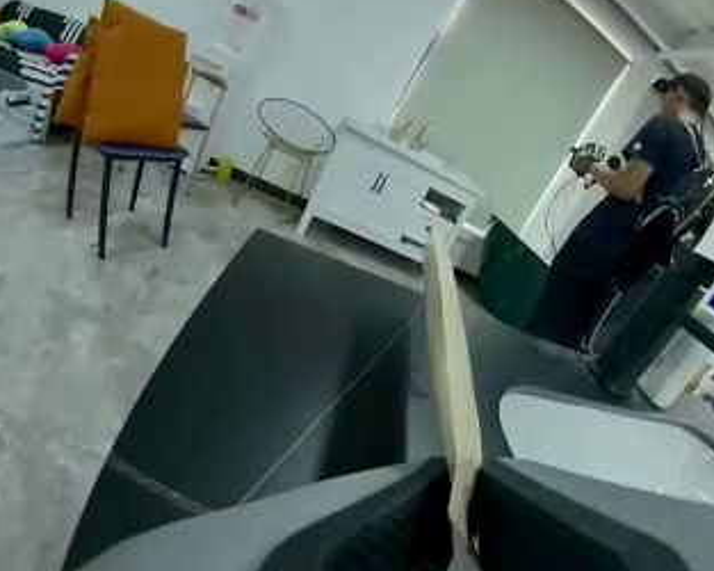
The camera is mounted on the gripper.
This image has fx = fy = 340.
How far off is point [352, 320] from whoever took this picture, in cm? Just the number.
23.7
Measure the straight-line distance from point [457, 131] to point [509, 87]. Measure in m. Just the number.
0.565
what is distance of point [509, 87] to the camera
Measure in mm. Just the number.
2319
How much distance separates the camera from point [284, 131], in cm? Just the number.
248.7
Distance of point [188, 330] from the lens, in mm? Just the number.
169
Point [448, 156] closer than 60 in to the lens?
No.
